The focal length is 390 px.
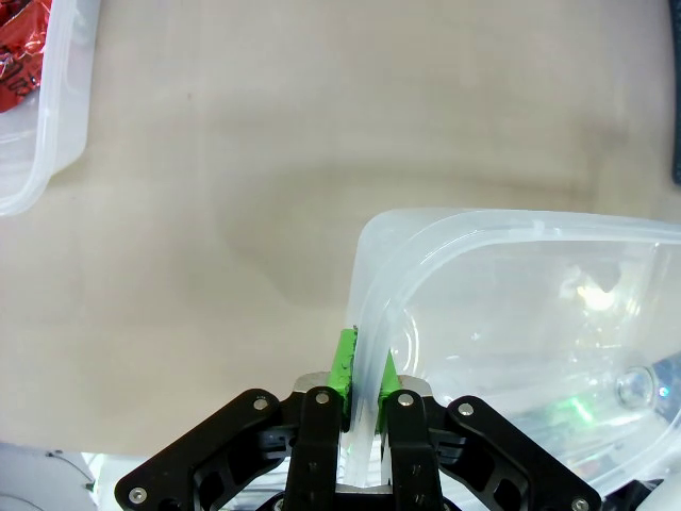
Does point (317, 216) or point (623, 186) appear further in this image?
point (623, 186)

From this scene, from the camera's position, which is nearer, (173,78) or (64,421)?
(173,78)

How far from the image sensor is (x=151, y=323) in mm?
293

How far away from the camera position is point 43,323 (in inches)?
10.68

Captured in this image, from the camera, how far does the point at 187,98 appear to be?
0.246 meters

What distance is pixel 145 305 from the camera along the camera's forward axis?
0.943ft

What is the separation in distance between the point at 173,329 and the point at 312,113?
205 millimetres

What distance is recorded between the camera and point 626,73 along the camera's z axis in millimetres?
305

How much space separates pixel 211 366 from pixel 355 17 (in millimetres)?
309

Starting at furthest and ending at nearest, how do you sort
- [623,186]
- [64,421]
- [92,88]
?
[623,186]
[64,421]
[92,88]

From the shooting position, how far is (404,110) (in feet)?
0.918

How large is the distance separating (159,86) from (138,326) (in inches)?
7.58

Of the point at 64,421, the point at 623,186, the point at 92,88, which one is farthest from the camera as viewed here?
the point at 623,186

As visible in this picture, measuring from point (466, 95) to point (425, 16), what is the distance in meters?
0.073

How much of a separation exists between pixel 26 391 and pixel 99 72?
0.316m

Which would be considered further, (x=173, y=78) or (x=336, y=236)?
(x=336, y=236)

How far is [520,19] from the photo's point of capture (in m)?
0.270

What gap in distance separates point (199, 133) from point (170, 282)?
0.118 m

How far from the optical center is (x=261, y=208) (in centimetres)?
28.3

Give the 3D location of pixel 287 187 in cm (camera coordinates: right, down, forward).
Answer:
(-3.9, -5.5, 28.2)

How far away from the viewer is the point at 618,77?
305 millimetres

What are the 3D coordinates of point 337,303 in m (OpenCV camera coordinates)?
(-0.002, 0.036, 0.321)

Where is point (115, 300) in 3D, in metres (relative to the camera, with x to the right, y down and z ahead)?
(-0.186, 0.033, 0.281)
